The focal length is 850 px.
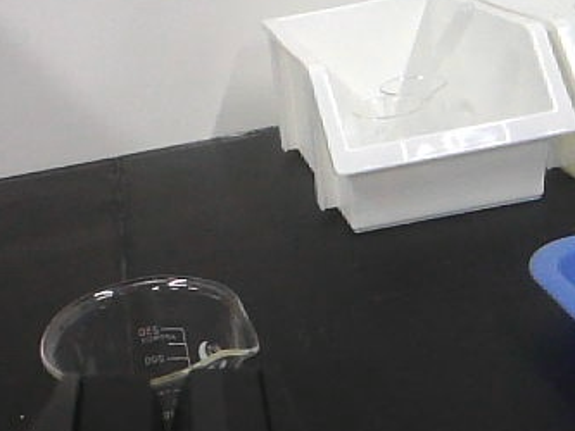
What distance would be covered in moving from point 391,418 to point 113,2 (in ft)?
1.62

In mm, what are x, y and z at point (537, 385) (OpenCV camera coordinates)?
(116, 80, 422)

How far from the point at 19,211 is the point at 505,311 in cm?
41.3

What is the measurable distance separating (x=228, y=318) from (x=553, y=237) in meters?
0.25

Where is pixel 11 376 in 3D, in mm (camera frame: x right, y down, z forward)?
(-156, 92, 471)

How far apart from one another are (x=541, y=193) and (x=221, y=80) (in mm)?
324

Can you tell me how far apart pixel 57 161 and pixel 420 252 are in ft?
1.30

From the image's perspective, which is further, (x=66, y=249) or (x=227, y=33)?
(x=227, y=33)

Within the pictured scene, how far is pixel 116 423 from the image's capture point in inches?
3.84

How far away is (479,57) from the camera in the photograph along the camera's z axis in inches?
25.61

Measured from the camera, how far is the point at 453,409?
41.0cm

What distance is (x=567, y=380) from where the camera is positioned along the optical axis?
16.65 inches

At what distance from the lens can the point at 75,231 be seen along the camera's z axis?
2.140ft

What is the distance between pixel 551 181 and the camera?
2.055 feet

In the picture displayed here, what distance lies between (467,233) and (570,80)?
11.7 centimetres

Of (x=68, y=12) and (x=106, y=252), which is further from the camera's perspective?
(x=68, y=12)

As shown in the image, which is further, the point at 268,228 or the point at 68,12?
the point at 68,12

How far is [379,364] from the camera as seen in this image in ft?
1.47

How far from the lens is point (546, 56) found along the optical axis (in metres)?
0.58

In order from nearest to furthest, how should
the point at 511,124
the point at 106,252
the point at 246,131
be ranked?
the point at 511,124 < the point at 106,252 < the point at 246,131

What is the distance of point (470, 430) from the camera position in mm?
395

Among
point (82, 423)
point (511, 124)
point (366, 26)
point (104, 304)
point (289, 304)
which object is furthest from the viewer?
point (366, 26)

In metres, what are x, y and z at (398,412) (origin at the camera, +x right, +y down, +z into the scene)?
(0.051, 0.093, 0.411)
